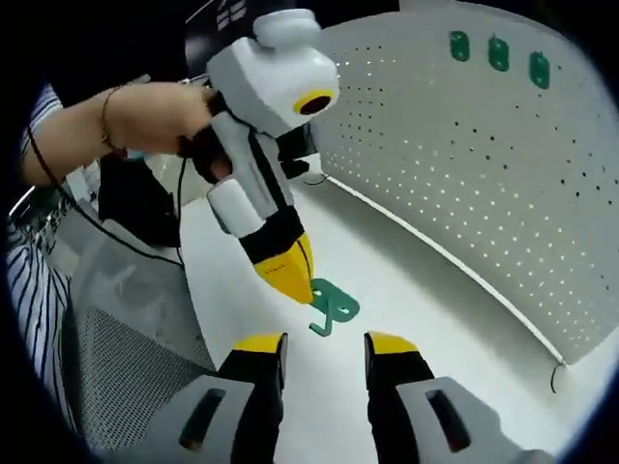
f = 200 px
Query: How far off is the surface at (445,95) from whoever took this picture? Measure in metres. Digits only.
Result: 0.176
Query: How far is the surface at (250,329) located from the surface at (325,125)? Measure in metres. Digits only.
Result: 0.422
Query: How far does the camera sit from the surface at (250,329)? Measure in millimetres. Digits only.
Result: 231
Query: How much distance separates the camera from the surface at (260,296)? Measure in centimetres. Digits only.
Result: 26.9
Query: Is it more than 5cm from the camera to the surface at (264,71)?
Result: yes
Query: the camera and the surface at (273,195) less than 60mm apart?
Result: no
